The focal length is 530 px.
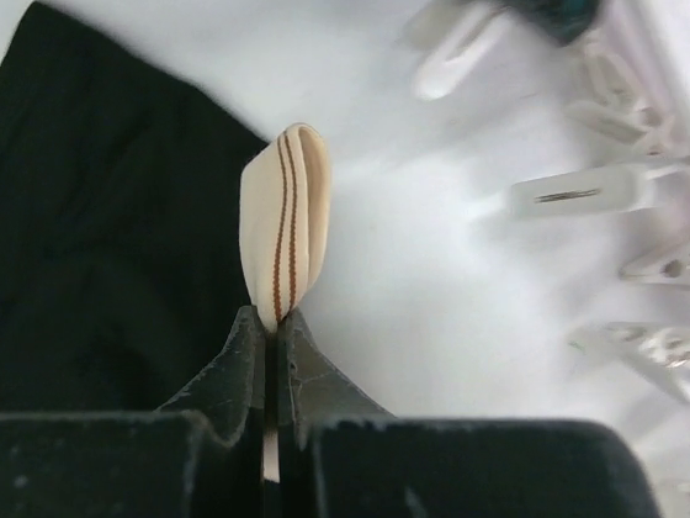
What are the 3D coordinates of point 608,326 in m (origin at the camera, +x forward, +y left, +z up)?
(0.277, -0.127, -0.033)

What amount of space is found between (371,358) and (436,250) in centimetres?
5.6

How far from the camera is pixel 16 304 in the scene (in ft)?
0.596

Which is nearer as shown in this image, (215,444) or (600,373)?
(215,444)

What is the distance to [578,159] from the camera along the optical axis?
0.272 metres

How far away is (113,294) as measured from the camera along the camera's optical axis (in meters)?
0.193

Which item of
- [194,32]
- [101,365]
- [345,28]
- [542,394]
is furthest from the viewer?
[542,394]

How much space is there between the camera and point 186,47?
20.9 centimetres

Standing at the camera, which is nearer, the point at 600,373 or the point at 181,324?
the point at 181,324

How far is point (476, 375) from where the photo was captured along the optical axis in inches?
9.91

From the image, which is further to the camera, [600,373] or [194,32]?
[600,373]

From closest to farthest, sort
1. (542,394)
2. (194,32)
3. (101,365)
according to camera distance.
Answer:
1. (101,365)
2. (194,32)
3. (542,394)

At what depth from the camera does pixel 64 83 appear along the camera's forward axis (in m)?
0.189

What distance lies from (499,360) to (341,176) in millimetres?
112

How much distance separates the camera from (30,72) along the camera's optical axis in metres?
0.184

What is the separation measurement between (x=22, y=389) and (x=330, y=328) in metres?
0.122

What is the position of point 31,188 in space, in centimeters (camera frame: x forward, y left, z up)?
(18.4, 11.6, 2.6)

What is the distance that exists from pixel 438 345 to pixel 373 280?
4.2cm

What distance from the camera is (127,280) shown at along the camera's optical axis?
19.5cm

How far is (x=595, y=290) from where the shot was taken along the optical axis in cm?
27.4

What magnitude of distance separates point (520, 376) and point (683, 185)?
0.133 m

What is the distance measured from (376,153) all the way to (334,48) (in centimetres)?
4.8

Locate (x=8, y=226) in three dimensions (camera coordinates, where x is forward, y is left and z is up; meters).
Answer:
(0.181, 0.124, 0.012)
